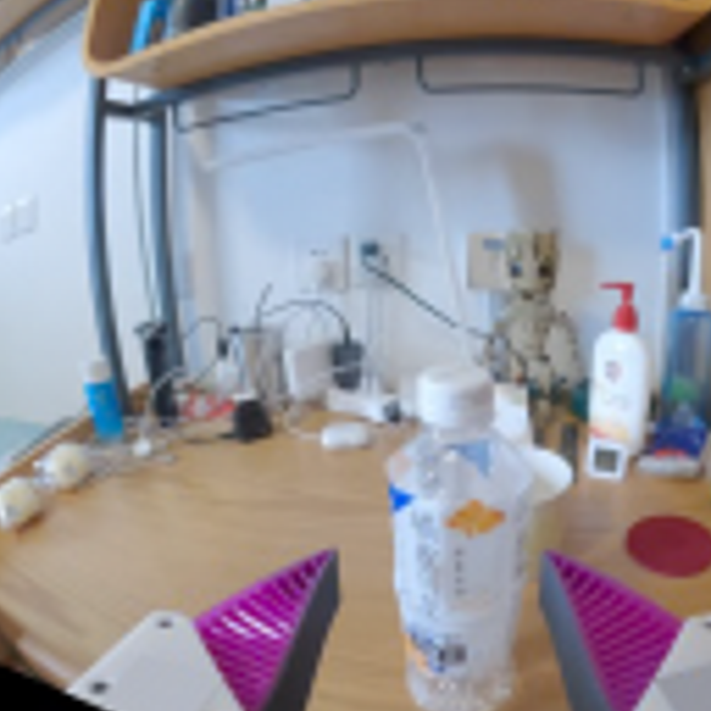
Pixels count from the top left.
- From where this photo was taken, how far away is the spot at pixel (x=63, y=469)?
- 19.9 inches.
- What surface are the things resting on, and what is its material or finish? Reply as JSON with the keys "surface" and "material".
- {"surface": "desk", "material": "light brown wood or wood-look finish"}
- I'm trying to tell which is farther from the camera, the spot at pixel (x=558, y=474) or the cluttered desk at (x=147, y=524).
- The cluttered desk at (x=147, y=524).
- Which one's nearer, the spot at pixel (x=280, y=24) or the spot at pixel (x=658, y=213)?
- The spot at pixel (x=280, y=24).
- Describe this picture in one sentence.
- A gripper with two purple-lined fingers is held open around a clear plastic bottle with a white cap, on a wooden desk with cables, bottles and a Groot-like figure at the back.
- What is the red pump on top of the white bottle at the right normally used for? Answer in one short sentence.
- It is pressed to dispense the liquid or lotion inside the bottle.
